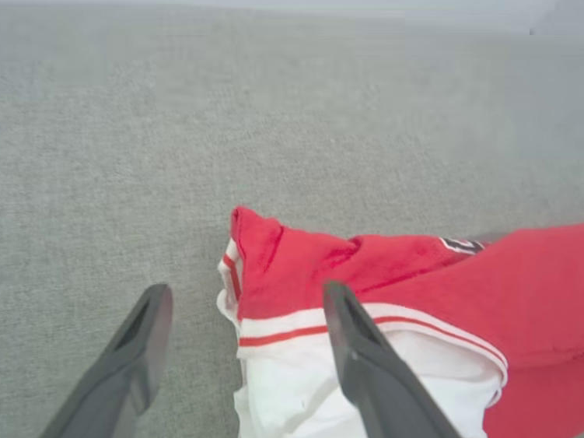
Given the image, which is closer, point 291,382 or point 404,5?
point 291,382

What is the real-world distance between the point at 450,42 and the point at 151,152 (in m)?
0.327

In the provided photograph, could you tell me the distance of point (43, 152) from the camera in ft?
0.749

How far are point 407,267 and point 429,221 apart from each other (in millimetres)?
62

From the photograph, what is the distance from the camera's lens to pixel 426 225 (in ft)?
0.882

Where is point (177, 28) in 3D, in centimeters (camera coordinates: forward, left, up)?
(32.2, 9.8, 16.4)

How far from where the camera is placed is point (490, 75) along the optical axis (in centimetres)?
38.4

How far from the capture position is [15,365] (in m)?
0.168

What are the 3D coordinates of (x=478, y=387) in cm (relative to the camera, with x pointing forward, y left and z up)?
(19.1, -9.0, -8.2)

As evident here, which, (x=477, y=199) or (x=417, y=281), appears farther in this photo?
(x=477, y=199)

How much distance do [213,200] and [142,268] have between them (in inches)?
2.42

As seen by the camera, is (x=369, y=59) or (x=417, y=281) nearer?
(x=417, y=281)

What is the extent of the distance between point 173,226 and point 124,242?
0.029m

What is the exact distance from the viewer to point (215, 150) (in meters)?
0.260

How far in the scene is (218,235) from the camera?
229mm

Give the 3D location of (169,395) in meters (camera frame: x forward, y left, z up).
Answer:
(0.183, 0.061, -0.088)

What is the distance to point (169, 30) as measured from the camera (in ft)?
1.043

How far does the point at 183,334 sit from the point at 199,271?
3.6cm

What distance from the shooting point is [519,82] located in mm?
392

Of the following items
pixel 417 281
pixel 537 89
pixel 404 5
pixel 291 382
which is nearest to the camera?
pixel 291 382

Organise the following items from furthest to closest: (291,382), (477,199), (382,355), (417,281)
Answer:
(477,199) > (417,281) > (291,382) > (382,355)

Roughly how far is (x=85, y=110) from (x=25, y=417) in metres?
0.193

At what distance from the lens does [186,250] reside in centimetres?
21.9
